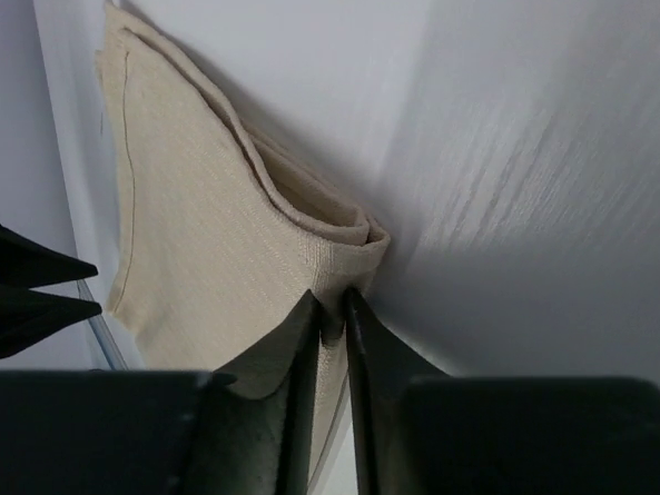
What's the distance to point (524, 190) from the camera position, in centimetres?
9.3 cm
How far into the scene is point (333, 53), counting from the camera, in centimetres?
12.7 cm
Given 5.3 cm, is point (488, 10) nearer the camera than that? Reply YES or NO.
NO
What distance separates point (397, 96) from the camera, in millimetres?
113 mm
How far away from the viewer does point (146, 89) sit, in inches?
9.4 in
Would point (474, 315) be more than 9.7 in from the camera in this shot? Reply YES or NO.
NO
